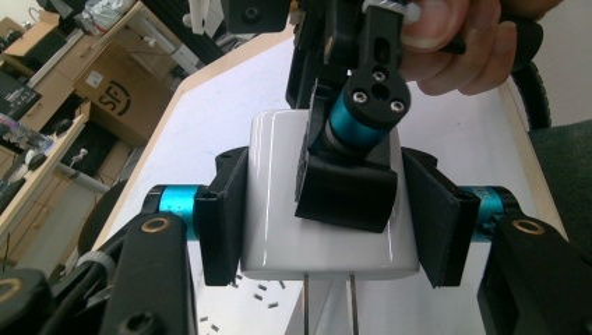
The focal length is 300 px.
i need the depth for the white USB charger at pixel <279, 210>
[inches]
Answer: 3.3 inches.
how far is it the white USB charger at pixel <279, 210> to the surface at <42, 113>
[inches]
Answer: 105.5 inches.
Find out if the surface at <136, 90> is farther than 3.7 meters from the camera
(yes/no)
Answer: No.
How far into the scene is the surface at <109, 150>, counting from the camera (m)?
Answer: 2.602 meters.
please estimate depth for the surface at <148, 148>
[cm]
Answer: 54.9 centimeters.
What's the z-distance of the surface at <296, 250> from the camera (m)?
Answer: 0.080 meters.
